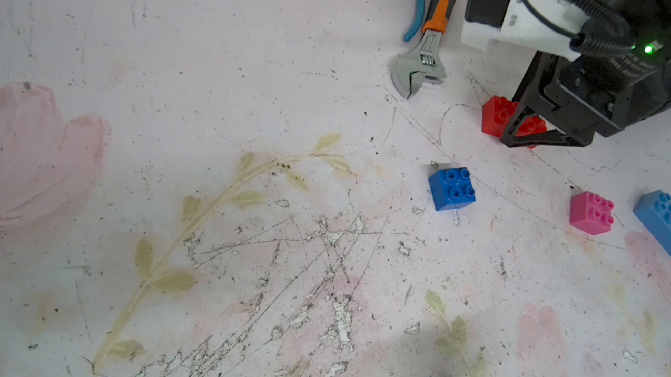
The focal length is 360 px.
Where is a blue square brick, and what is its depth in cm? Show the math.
Pixel: (454, 195)
Endpoints: (447, 169), (457, 208)
Span in pixels = √((457 − 447)² + (208 − 169)²) = 40 px
True span ≈ 3.5 cm
Depth = focal length × true span / span in pixels = 360 × 3.5 / 40 = 31.5 cm
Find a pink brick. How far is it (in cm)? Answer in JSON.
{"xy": [591, 217], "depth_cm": 35.5}
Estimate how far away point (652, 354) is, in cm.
35.5
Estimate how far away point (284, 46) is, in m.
0.335
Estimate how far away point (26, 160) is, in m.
0.251
